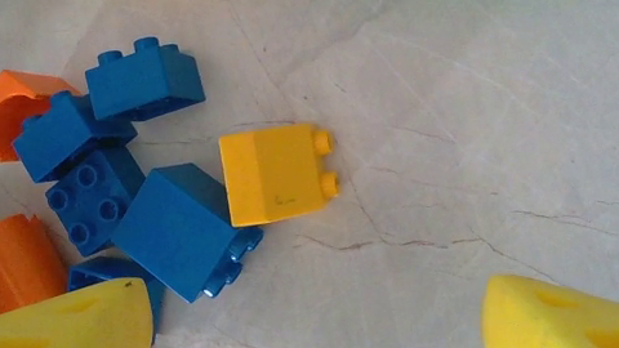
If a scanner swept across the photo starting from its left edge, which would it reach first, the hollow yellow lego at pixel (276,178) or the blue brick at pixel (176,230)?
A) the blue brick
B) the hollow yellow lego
A) the blue brick
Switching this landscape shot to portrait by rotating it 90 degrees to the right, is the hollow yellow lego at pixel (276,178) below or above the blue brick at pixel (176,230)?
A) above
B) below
B) below
